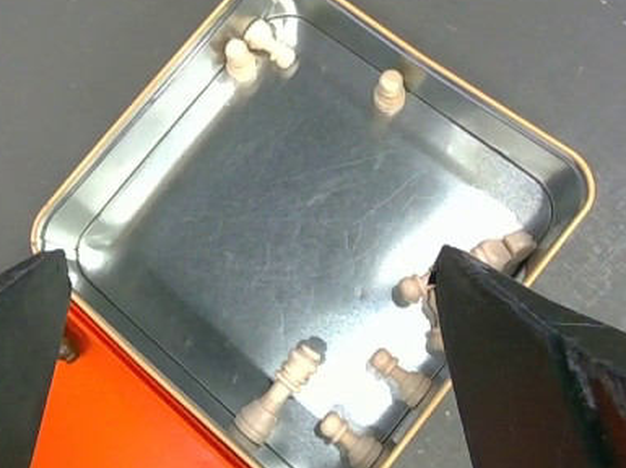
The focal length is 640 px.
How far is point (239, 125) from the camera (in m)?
0.337
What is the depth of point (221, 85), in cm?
34.2
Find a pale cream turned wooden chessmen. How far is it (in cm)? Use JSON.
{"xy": [259, 418], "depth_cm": 28.4}
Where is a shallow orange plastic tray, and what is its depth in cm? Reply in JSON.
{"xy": [122, 452], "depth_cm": 30.7}
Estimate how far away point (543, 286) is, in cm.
30.1
